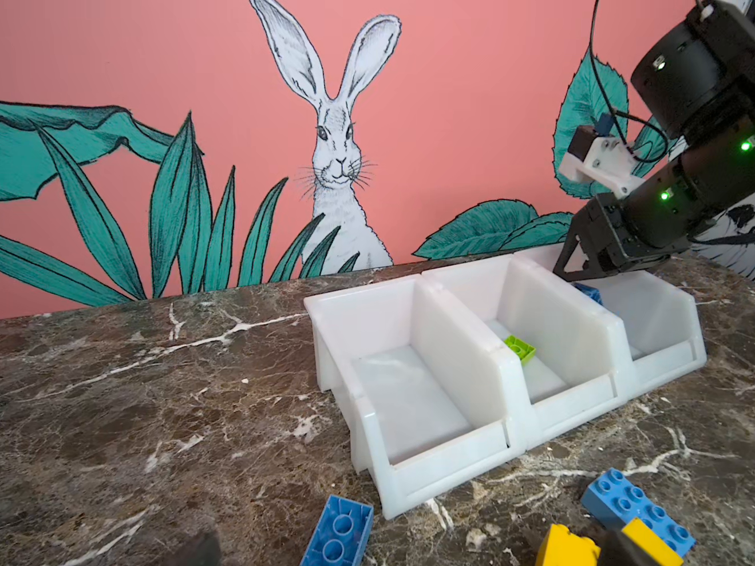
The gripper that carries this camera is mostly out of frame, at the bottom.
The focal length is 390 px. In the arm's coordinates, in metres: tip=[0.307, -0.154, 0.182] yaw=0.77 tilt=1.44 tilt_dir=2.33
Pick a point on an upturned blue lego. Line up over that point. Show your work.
Upturned blue lego: at (330, 562)
Where the gripper would land: below the image
Gap right in the image: about -0.033 m
Gap up in the image: about 0.070 m
Image right, in the arm's axes = (cos(yaw), sin(yaw)) = (cos(0.77), sin(0.77)) = (0.718, 0.696)
Image up, in the arm's axes = (-sin(yaw), cos(yaw)) = (-0.696, 0.718)
Move = gap right * image right + gap up * image up = -0.033 * (0.718, 0.696) + 0.070 * (-0.696, 0.718) = (-0.072, 0.027) m
Goal = tip + move = (0.307, -0.154) + (-0.072, 0.027) = (0.235, -0.127) m
Distance to move = sqrt((-0.072)^2 + 0.027^2) = 0.077 m
Lined up already (within 0.02 m)? 0.077 >= 0.02, so no
